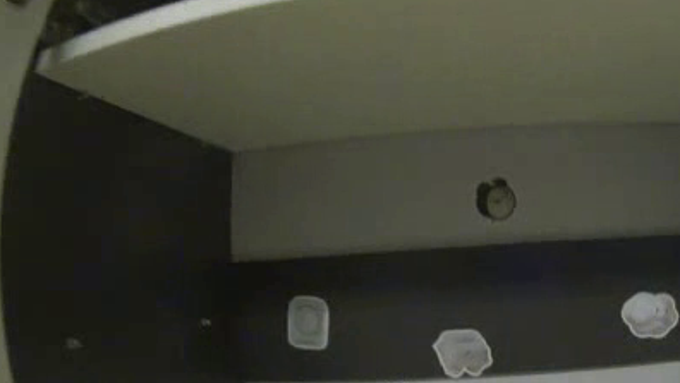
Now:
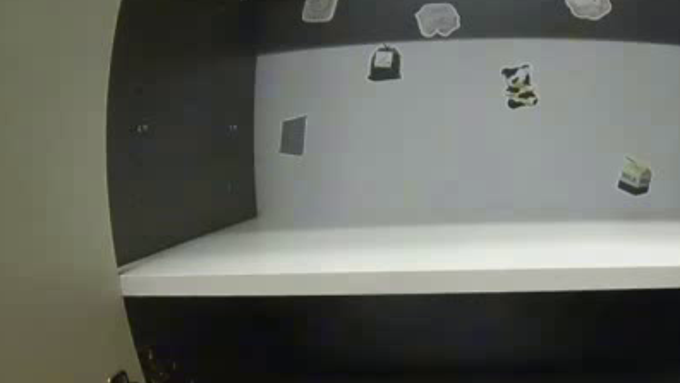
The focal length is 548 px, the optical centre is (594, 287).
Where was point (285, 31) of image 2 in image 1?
[273, 356]
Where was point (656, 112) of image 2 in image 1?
out of view
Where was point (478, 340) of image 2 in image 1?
out of view
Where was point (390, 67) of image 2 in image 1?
out of view
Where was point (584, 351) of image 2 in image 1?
out of view
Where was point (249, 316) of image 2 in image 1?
out of view
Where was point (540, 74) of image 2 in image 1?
out of view
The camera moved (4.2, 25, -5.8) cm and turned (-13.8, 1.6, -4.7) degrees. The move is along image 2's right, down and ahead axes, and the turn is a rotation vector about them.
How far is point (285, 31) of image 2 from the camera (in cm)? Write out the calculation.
Match in image 1: (273, 356)
Lens distortion: too large to triangulate
Depth ~ 45.2 cm
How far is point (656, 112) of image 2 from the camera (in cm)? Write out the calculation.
Match in image 1: out of view, so can't triangulate
Depth ~ 53.9 cm
